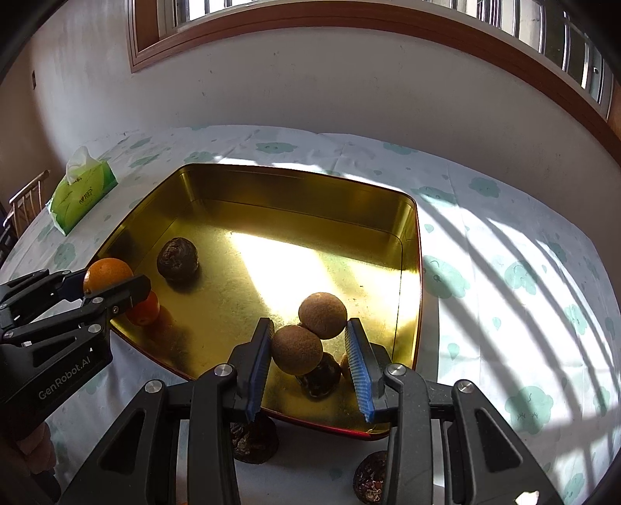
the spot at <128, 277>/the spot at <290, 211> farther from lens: The spot at <290, 211>
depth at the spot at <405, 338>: 12.5 cm
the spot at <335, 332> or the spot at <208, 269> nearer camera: The spot at <335, 332>
